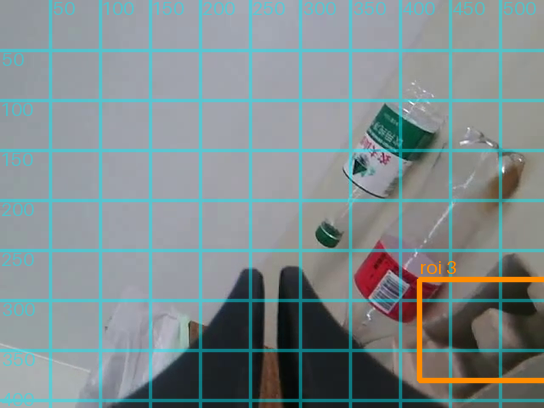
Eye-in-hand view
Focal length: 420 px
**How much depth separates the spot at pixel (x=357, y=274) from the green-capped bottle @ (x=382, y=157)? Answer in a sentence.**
The green-capped bottle @ (x=382, y=157) is more remote from the camera than the spot at pixel (x=357, y=274) by 8.0 cm.

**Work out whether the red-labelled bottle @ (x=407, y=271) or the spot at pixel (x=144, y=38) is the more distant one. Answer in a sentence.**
Between the red-labelled bottle @ (x=407, y=271) and the spot at pixel (x=144, y=38), the greater distance from the camera belongs to the spot at pixel (x=144, y=38).

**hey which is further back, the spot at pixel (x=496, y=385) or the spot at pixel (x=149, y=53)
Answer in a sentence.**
Between the spot at pixel (x=496, y=385) and the spot at pixel (x=149, y=53), the one lying at greater depth is the spot at pixel (x=149, y=53).

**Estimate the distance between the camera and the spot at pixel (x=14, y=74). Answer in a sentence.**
The distance between the lens and the spot at pixel (x=14, y=74) is 64.3 cm.

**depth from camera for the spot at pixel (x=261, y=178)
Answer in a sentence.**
The depth of the spot at pixel (x=261, y=178) is 74.1 cm.

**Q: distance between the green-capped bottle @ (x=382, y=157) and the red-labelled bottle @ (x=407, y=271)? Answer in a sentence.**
Going straight from the green-capped bottle @ (x=382, y=157) to the red-labelled bottle @ (x=407, y=271) covers 15.9 cm.

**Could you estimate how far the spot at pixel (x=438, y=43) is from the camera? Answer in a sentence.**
From the look of it, the spot at pixel (x=438, y=43) is 55.0 cm from the camera.

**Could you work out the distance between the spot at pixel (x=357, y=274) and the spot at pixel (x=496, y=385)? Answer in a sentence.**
The segment joining the spot at pixel (x=357, y=274) and the spot at pixel (x=496, y=385) has a length of 16.3 cm.

